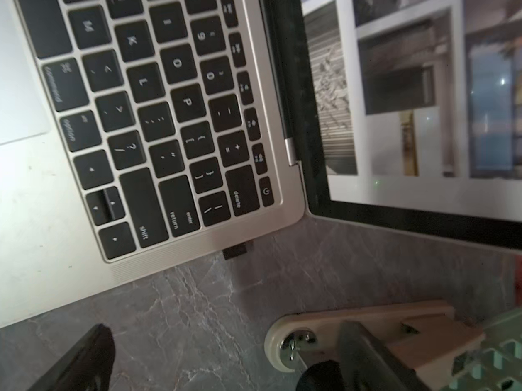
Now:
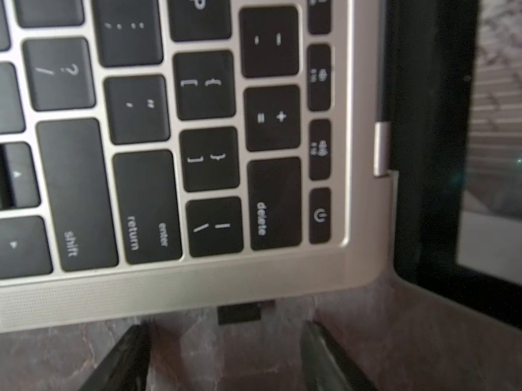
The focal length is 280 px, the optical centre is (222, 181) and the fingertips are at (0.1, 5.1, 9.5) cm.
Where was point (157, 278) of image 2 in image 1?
[190, 241]
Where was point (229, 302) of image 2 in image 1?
[228, 246]
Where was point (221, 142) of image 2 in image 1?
[210, 165]
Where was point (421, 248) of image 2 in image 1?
[317, 196]
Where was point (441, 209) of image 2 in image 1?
[320, 176]
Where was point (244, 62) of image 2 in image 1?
[215, 125]
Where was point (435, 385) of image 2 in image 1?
[352, 272]
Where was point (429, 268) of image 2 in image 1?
[323, 205]
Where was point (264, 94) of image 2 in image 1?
[227, 138]
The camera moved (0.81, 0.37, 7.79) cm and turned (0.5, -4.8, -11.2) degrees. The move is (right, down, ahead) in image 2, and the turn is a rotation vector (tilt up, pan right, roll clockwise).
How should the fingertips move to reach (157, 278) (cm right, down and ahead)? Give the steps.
Match in image 1: (190, 241)
Lens distortion: small
Without the rotation = (190, 241) rotated by (-0.5, 4.8, 11.2) degrees = (202, 238)
Parallax in x = 202 - 157 = 45 px
Pixels from centre = 202 - 222 = -20 px
Depth = (focal length · move right - pixels from centre · move ahead) / parallax = (280 · 0.81 - (-20) · 7.79) / 45 = (226.8 - (-155.8)) / 45 = 382.6 / 45 = 8.5 cm
Right of the camera = (x - centre x) · depth / focal length = (157 - 222) · 8.5 / 280 = -2.0 cm
Down from the camera = (y - centre y) · depth / focal length = (278 - 181) · 8.5 / 280 = 2.9 cm
From the fingertips = (right, down, depth) - fingertips = (-2.0, 2.9, 8.5) - (0.1, 5.1, 9.5) = (-2.1, -2.2, -1.0) cm
Between the fingers? no
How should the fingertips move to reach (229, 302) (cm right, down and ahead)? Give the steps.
Match in image 1: (228, 246)
Lens distortion: small
Without the rotation = (228, 246) rotated by (-0.5, 4.8, 11.2) degrees = (238, 251)
Parallax in y = 251 - 302 = -51 px
Pixels from centre = 251 - 181 = 70 px
Depth = (focal length · move down - pixels from centre · move ahead) / parallax = (280 · 0.37 - 70 · 7.79) / (-51) = (103.6 - 545.3) / (-51) = -441.7 / (-51) = 8.7 cm
Right of the camera ≈ 0.2 cm
Down from the camera ≈ 3.5 cm
From the fingertips = (right, down, depth) - fingertips = (0.2, 3.5, 8.7) - (0.1, 5.1, 9.5) = (0.1, -1.6, -0.8) cm
Between the fingers? maybe
